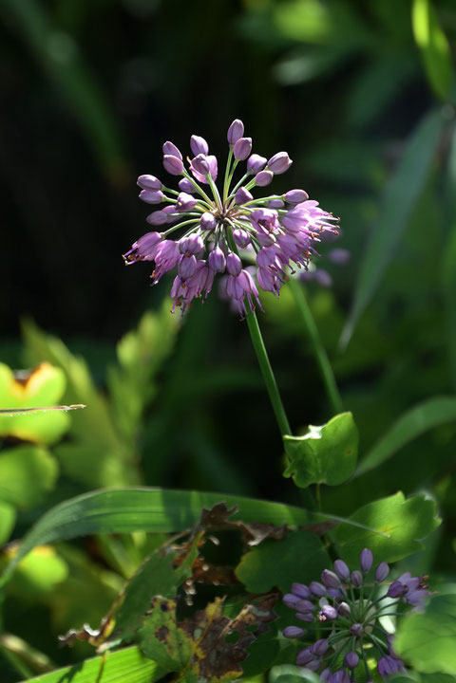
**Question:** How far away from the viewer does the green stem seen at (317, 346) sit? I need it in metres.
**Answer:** 0.234 m

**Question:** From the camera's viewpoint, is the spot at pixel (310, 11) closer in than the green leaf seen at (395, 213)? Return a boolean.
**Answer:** false

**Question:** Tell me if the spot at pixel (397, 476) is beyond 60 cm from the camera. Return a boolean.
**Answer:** false

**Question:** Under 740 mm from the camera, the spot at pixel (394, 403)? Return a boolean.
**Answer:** true

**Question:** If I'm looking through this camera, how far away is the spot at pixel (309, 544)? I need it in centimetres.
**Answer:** 20.7 cm

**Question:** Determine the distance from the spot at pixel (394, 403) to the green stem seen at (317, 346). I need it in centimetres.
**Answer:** 13.0 cm

